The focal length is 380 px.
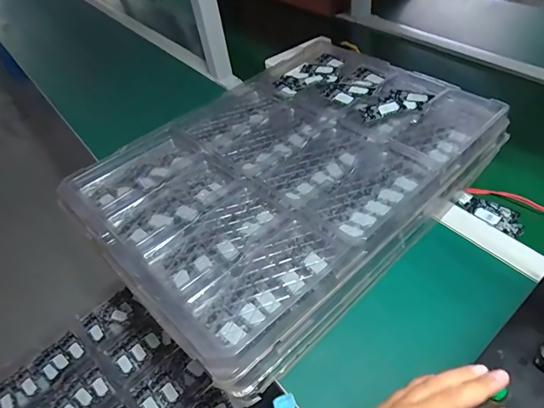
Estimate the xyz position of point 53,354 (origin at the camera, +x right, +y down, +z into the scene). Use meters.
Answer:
(-0.399, 0.278, 0.723)

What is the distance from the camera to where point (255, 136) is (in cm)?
62.3

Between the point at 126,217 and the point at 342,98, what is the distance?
15.71 inches

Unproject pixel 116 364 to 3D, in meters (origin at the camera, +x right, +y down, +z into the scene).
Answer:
(-0.276, 0.286, 0.689)

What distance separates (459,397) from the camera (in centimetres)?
26.5

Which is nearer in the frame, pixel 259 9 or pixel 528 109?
pixel 528 109

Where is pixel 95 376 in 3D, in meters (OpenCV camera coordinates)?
(-0.308, 0.305, 0.683)

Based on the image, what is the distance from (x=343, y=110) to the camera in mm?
622

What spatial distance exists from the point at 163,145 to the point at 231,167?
13.7 cm

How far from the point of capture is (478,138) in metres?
0.520

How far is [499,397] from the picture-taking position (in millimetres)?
273

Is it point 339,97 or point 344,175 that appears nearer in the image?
point 344,175

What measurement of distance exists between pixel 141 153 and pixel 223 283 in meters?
0.306

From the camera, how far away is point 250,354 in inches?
13.71

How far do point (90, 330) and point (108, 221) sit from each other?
33.6 centimetres

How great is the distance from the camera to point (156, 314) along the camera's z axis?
0.401 metres

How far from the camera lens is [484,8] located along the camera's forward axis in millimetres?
1098

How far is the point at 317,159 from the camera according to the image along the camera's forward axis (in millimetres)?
557

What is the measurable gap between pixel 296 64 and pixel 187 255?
1.580ft

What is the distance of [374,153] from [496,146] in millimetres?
202

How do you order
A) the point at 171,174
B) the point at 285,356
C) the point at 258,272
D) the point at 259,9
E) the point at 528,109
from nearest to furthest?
the point at 285,356 → the point at 258,272 → the point at 171,174 → the point at 528,109 → the point at 259,9

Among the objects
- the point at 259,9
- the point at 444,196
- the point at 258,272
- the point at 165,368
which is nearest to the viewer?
the point at 258,272
